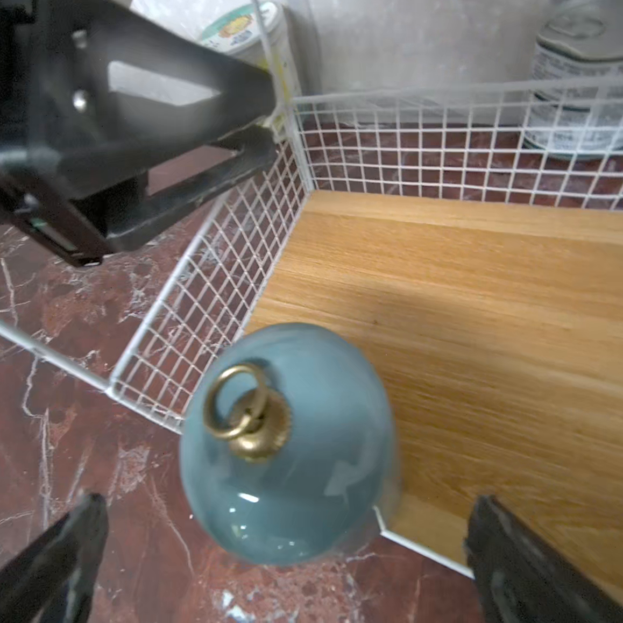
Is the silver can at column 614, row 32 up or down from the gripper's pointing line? Move the gripper up.
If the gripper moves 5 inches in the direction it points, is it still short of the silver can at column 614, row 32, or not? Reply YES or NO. YES.
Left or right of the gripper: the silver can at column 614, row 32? Right, that's it.
